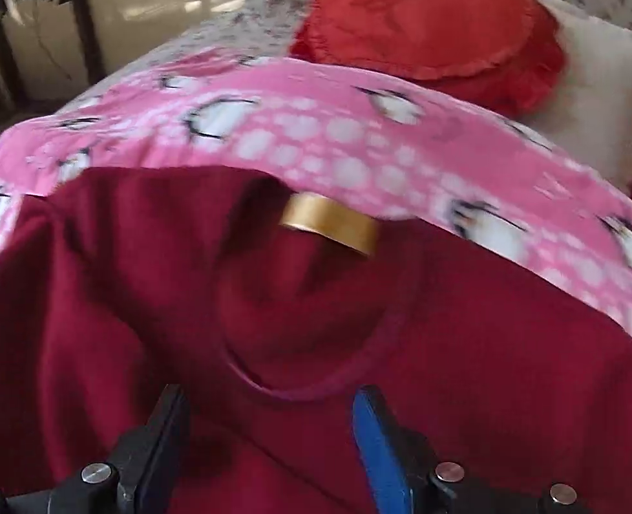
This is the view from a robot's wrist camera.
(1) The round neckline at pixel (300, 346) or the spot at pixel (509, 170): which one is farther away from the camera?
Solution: the spot at pixel (509, 170)
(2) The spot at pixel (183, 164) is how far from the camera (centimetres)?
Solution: about 24.0 centimetres
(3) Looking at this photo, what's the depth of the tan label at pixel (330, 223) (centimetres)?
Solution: about 19.0 centimetres
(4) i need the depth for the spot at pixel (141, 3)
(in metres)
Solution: about 1.166 metres
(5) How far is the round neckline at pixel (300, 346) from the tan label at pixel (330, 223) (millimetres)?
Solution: about 60 millimetres
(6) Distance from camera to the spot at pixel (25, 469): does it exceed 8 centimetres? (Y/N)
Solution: Y
